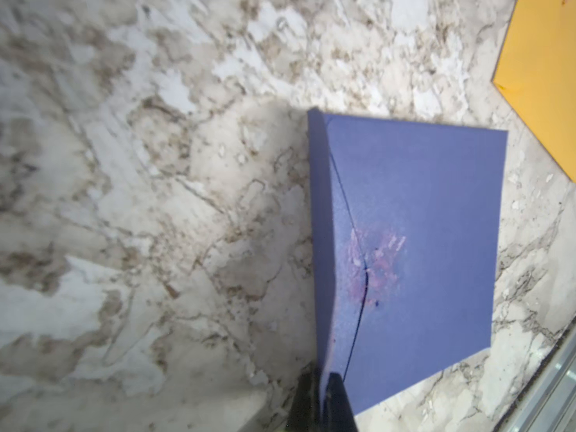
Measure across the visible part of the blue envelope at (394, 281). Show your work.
True size ≈ 9.9 cm
Opposite edges: (385, 398), (407, 121)
Size in pixels = sqrt((407 - 385)^2 + (398 - 121)^2) = 278 px
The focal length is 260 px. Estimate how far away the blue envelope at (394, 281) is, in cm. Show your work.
Distance from the camera = focal length * true size / size in pixels = 260 * 9.9 / 278 = 9.3 cm
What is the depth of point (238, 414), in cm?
8.5
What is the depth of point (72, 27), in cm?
6.0
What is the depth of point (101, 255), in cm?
6.6
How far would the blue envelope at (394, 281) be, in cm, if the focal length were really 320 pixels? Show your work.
Distance from the camera = focal length * true size / size in pixels = 320 * 9.9 / 278 = 11.4 cm
